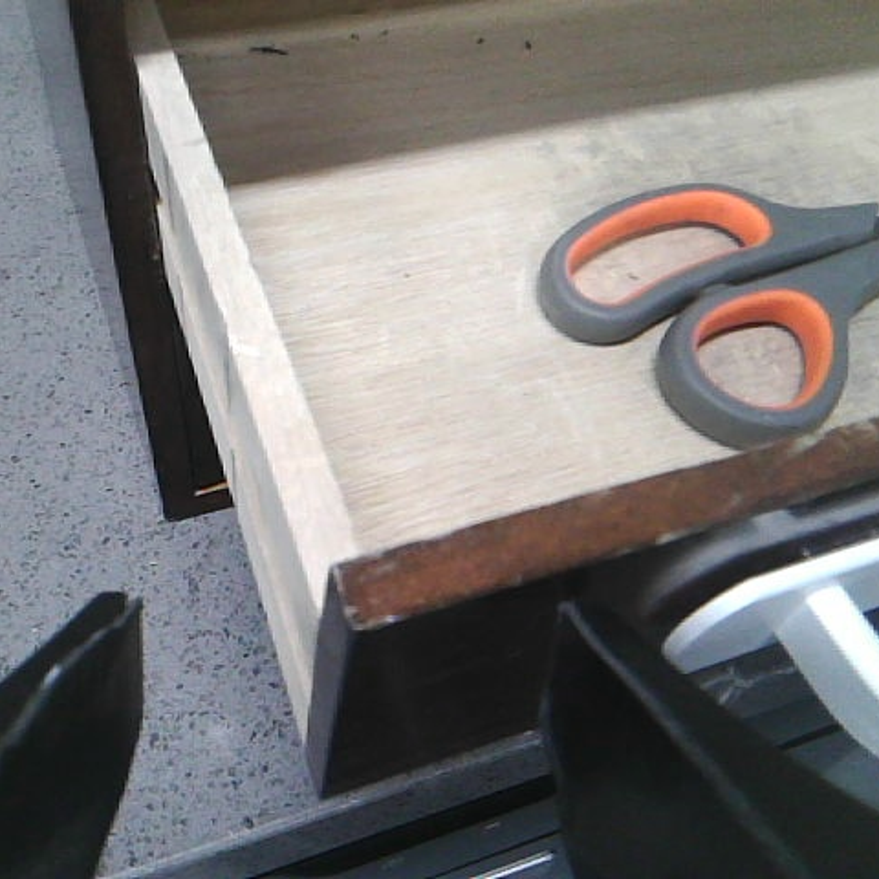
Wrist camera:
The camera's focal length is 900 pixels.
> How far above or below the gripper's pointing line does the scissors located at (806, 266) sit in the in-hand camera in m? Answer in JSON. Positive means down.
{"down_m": -0.020}
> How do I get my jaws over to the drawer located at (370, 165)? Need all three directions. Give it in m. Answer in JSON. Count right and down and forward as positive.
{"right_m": 0.010, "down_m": -0.043, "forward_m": 0.185}
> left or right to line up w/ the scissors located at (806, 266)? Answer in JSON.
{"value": "right"}
